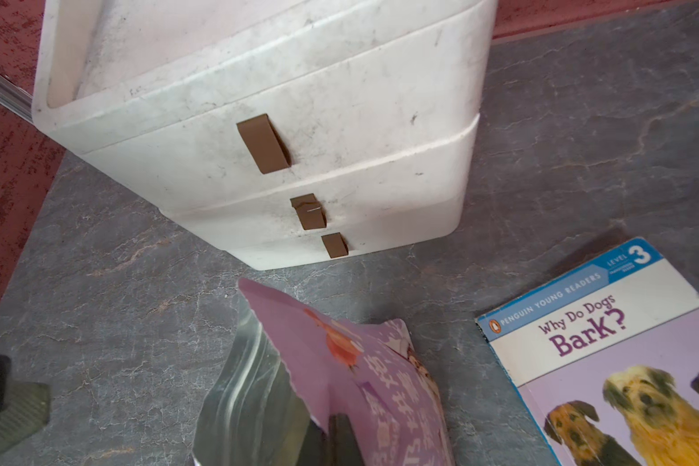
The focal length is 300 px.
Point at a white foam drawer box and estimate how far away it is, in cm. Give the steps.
Position in the image: (274, 116)
Edges: (46, 134), (475, 134)
Size in pixels = 475 − 46 = 429 px
Physical size ≈ 27.2 cm
Depth = focal length × physical size ÷ size in pixels = 300 × 27.2 ÷ 429 = 19.0 cm
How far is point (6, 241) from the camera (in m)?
0.616
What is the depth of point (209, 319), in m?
0.400
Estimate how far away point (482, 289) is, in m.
0.307
